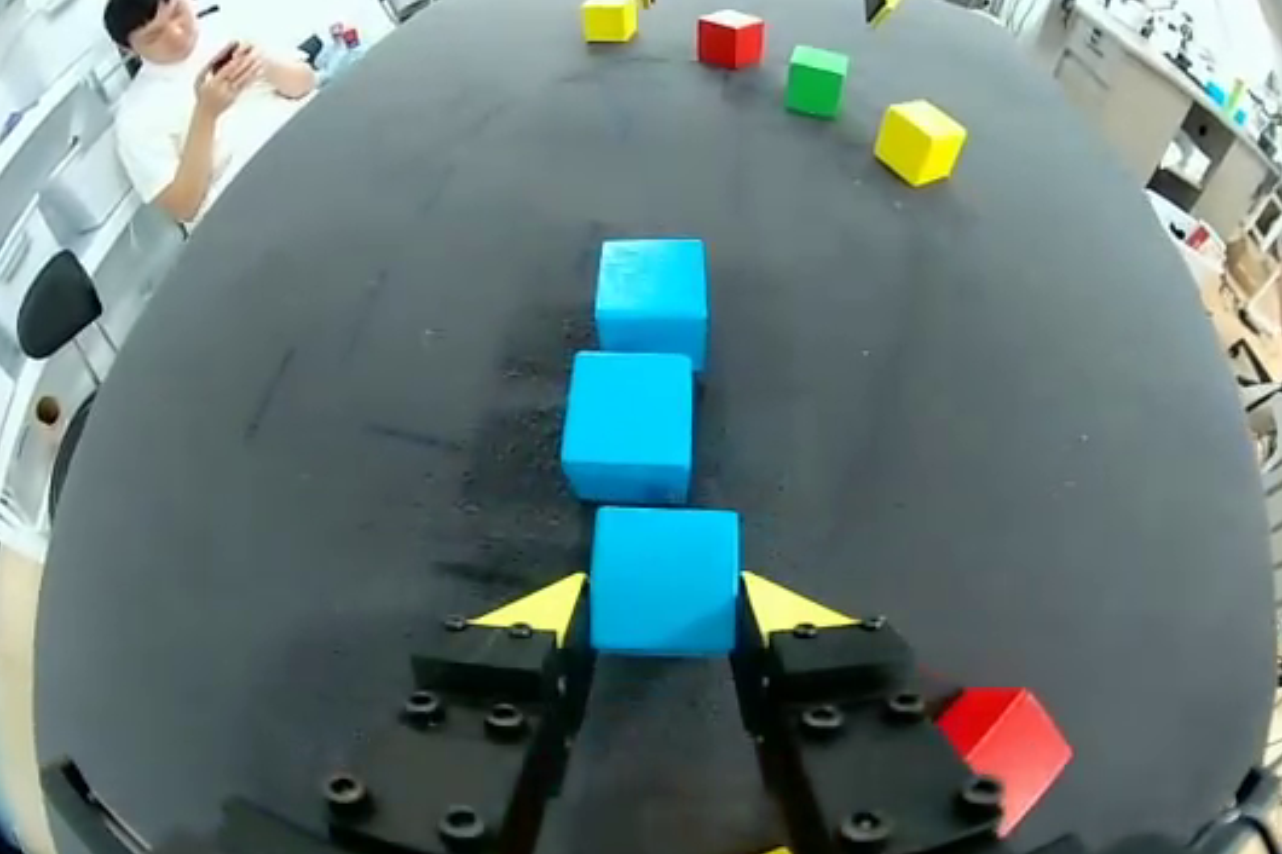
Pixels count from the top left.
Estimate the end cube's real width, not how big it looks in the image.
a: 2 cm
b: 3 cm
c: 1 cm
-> b
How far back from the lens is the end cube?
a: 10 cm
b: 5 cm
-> a
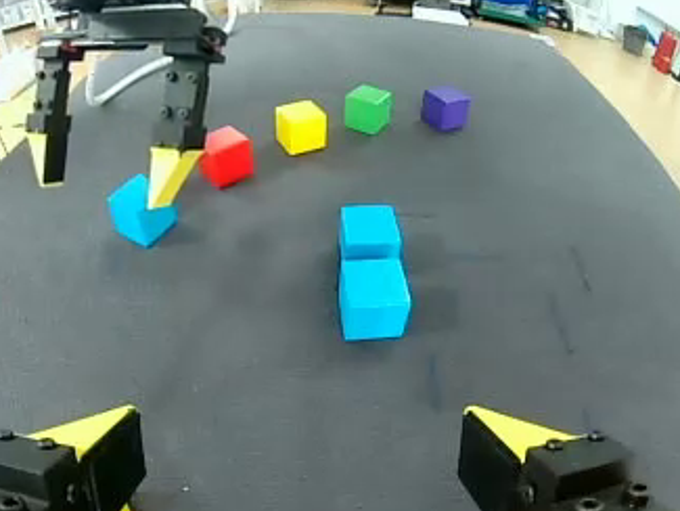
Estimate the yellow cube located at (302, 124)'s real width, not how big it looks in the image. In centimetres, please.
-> 4 cm
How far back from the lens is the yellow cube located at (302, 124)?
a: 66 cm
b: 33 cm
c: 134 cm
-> b
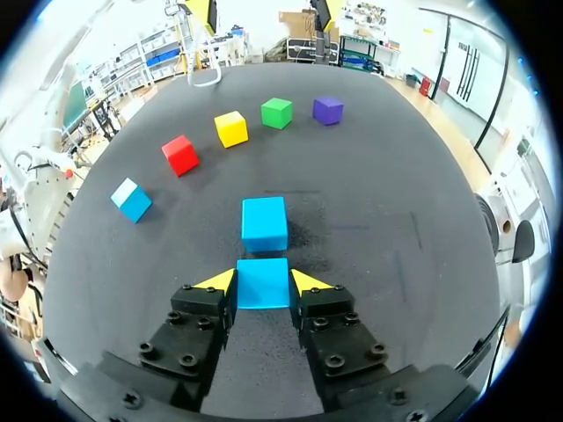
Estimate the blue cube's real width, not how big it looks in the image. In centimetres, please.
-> 3 cm
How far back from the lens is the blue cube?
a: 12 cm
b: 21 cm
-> a
